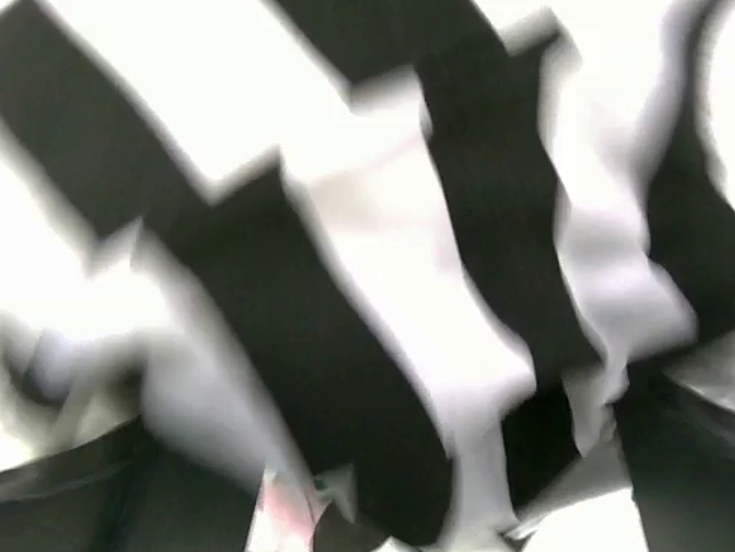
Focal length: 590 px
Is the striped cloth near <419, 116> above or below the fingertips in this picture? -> above
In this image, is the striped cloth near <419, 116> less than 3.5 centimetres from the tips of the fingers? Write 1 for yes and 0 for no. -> 0
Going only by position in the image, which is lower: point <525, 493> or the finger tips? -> point <525, 493>
